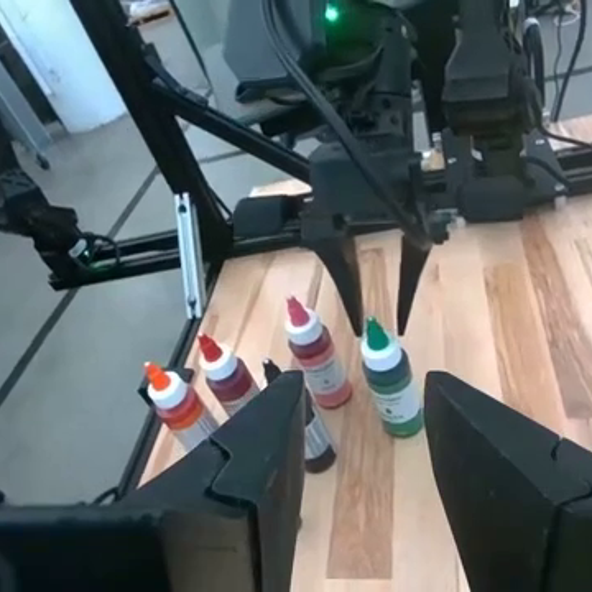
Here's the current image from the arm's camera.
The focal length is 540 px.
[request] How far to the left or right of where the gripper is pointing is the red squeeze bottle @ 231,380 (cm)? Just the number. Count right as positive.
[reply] -7.7
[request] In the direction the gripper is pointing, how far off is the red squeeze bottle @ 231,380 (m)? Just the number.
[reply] 0.282
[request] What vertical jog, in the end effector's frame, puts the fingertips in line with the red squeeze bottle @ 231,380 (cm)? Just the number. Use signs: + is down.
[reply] 15.5
